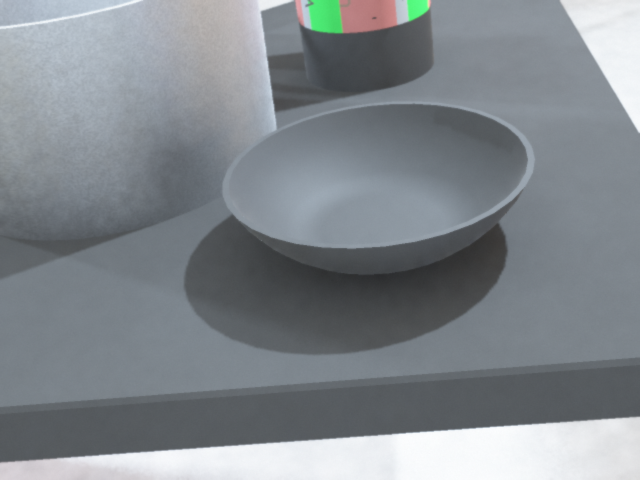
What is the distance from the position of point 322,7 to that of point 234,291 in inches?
9.26

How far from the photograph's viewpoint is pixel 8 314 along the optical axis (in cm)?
43.4

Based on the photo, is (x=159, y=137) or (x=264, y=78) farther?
(x=264, y=78)

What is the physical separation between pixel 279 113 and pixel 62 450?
0.279 metres

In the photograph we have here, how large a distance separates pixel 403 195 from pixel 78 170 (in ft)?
0.534

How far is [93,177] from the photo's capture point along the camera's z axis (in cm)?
46.8

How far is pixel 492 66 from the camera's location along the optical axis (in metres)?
0.614

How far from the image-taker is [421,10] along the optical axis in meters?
0.597

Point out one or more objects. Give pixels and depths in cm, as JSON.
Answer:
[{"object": "bowl", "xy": [379, 184], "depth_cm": 48.4}]

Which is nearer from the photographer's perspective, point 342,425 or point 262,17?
point 342,425

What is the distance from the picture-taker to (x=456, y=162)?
472 millimetres

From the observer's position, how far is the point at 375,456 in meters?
1.250

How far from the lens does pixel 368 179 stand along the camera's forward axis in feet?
1.595

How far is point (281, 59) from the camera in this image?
67.7 centimetres

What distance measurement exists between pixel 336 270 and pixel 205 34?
147 millimetres

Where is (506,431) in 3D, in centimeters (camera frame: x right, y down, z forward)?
(25.0, 25.7, 125.8)

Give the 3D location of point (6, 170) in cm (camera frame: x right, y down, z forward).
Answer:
(-15.8, -3.5, 47.1)
